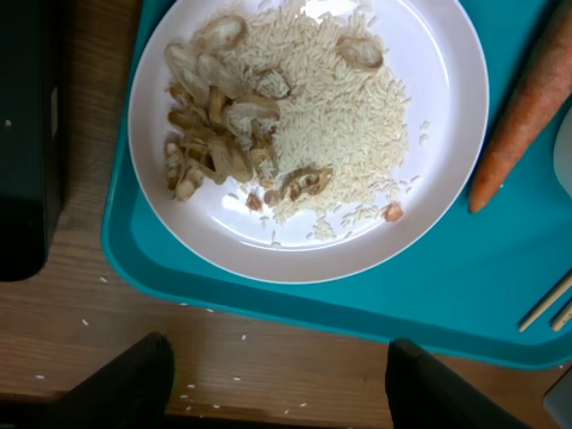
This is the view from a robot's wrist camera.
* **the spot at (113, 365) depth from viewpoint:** 7 cm.
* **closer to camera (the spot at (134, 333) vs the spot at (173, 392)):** The spot at (134, 333).
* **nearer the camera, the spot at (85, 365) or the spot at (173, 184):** The spot at (173, 184).
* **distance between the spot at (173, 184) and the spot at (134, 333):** 14 cm.
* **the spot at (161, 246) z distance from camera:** 25 cm.
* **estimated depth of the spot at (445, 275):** 29 cm.
